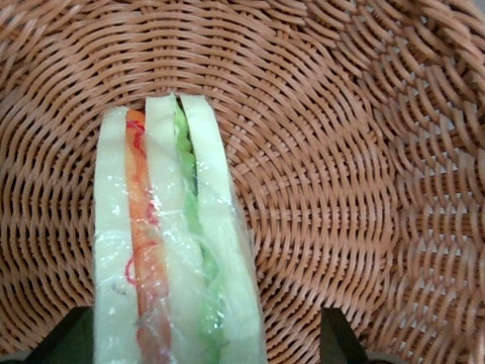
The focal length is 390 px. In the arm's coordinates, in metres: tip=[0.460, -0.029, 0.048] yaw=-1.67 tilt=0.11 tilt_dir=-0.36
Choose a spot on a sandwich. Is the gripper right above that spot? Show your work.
Sandwich: pixel (171, 253)
Going straight down, the gripper lands at: (210, 323)
Error right in the image ≈ -0.010 m
Error up in the image ≈ 0.038 m
Image right, in the arm's axes = (cos(yaw), sin(yaw)) = (cos(-1.67), sin(-1.67)) = (-0.099, -0.995)
Image up, in the arm's axes = (-sin(yaw), cos(yaw)) = (0.995, -0.099)
Move = error right * image right + error up * image up = -0.010 * (-0.099, -0.995) + 0.038 * (0.995, -0.099) = (0.039, 0.006) m
New position = tip + move = (0.460, -0.029) + (0.039, 0.006) = (0.499, -0.023) m
Distance to move = sqrt(0.039^2 + 0.006^2) = 0.039 m
Lined up (within 0.02 m)? 0.039 >= 0.02, so no
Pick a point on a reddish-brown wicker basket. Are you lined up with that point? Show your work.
Reddish-brown wicker basket: pixel (368, 152)
Going straight down, the gripper lands at: (210, 323)
Error right in the image ≈ 0.077 m
Error up in the image ≈ 0.072 m
Image right, in the arm's axes = (cos(yaw), sin(yaw)) = (cos(-1.67), sin(-1.67)) = (-0.099, -0.995)
Image up, in the arm's axes = (-sin(yaw), cos(yaw)) = (0.995, -0.099)
Move = error right * image right + error up * image up = 0.077 * (-0.099, -0.995) + 0.072 * (0.995, -0.099) = (0.064, -0.084) m
New position = tip + move = (0.460, -0.029) + (0.064, -0.084) = (0.524, -0.113) m
Distance to move = sqrt(0.064^2 + (-0.084)^2) = 0.106 m
Lined up (within 0.02 m)? 0.106 >= 0.02, so no
